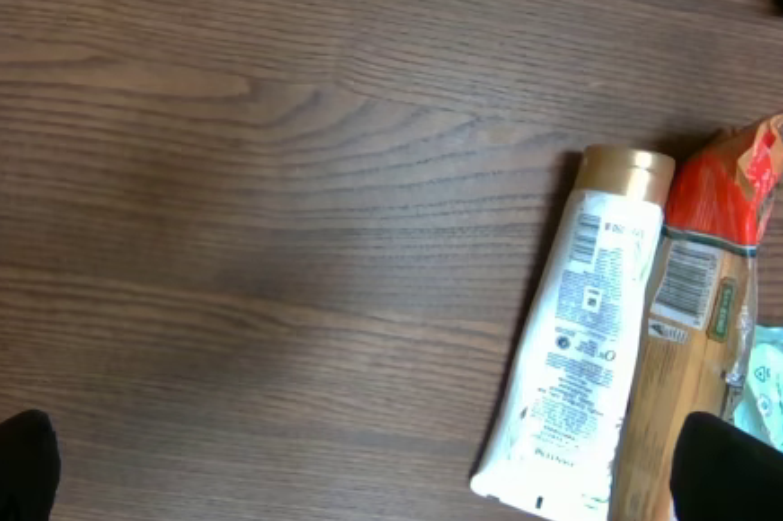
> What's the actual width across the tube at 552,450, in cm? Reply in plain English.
The width across the tube at 552,450 works out to 5.8 cm.
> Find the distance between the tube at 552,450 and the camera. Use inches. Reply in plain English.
Looking through the camera, the tube at 552,450 is about 12.7 in away.
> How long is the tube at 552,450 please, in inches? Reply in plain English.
From one end to the other, the tube at 552,450 is roughly 8.4 in.
